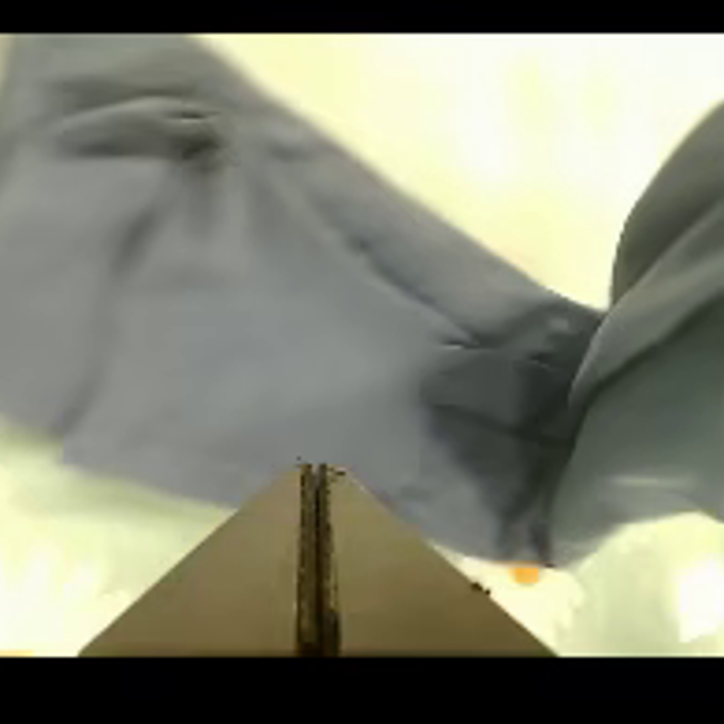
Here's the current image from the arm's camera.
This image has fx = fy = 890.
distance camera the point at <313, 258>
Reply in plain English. Roughly 0.418 m from the viewpoint.
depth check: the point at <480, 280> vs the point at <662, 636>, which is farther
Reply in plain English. The point at <662, 636> is more distant.
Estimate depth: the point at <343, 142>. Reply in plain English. Maybe 0.429 m.
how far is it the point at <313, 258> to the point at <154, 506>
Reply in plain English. Roughly 0.136 m in a straight line.
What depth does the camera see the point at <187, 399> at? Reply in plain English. About 0.375 m.
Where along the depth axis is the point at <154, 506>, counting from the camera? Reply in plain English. 0.364 m or so.
